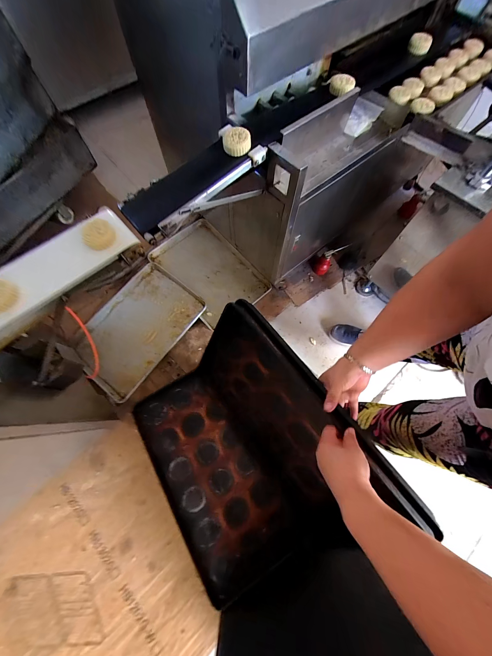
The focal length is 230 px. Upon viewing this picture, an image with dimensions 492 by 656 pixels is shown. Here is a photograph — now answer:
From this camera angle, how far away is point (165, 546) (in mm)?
907

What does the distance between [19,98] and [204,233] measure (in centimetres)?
92.6

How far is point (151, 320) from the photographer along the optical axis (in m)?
1.216

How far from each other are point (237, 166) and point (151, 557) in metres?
1.354

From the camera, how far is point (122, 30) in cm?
86.5

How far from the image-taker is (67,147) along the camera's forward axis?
4.108 feet

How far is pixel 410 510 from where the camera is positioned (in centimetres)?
41.0

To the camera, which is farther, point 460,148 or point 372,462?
point 460,148

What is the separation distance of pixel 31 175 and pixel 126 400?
119.9 centimetres

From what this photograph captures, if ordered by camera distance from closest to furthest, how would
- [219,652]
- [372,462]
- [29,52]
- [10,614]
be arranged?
[372,462], [219,652], [10,614], [29,52]

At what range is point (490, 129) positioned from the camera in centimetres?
89.5

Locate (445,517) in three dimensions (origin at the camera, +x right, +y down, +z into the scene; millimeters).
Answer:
(802, 759, 941)

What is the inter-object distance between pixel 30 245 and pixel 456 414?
1.901 meters

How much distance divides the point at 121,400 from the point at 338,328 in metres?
1.085

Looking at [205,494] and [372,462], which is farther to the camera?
[205,494]

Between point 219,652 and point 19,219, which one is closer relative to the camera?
point 219,652

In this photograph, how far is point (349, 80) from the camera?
0.705m

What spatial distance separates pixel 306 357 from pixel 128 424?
2.825 feet

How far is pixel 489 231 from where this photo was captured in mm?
296

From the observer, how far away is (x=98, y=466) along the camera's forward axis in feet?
3.217

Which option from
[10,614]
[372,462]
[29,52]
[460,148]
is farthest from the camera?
[29,52]

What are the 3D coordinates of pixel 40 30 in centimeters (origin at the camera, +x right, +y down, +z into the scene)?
(-89.9, -130.0, 102.5)

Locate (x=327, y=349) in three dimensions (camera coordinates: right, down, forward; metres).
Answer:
(0.406, 0.105, 1.164)
